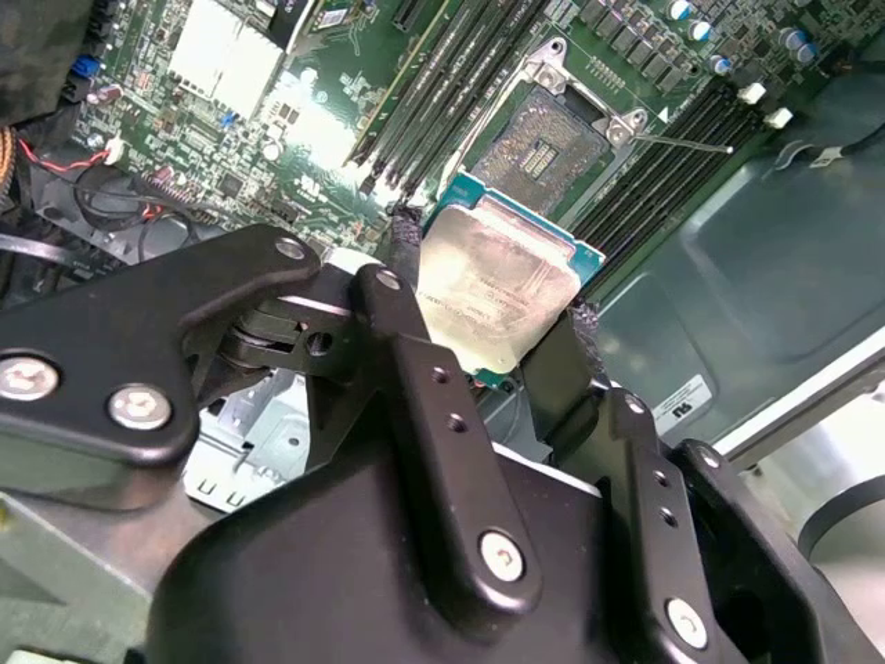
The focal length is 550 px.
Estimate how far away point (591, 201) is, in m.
0.31
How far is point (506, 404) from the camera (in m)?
0.38
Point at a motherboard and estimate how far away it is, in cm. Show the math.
Position in the image: (299, 116)
Edge pixels: (76, 130), (777, 130)
Size in the image = 777 − 76 = 701 px
Physical size ≈ 37.3 cm
Distance = focal length × physical size / size in the image = 550 × 37.3 / 701 = 29.3 cm
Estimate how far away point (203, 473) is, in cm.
32.8
